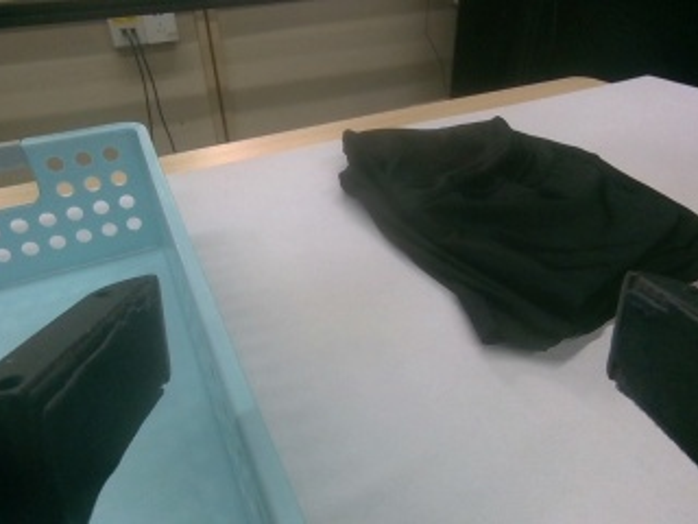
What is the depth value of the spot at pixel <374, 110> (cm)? approximately 174 cm
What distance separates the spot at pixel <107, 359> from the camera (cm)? approximately 7 cm
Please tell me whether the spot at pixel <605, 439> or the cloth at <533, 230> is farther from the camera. the cloth at <533, 230>
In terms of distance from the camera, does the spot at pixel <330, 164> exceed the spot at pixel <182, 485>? yes
